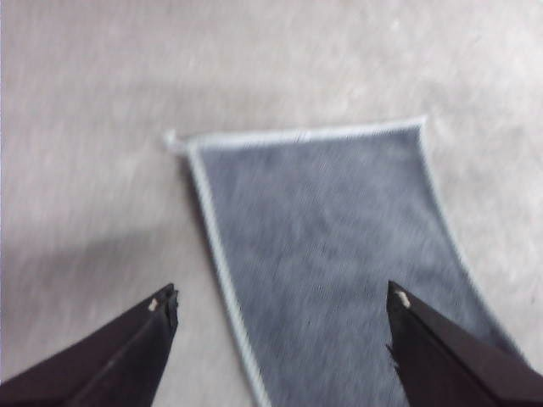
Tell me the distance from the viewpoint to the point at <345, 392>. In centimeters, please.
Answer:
approximately 23.8 cm
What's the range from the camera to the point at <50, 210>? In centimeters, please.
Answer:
approximately 19.4 cm
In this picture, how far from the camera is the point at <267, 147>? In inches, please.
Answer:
approximately 11.1 in
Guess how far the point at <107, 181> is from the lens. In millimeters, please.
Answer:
approximately 213 mm
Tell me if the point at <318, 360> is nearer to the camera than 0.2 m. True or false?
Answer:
false
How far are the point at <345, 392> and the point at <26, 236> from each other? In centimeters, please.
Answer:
approximately 19.7 cm
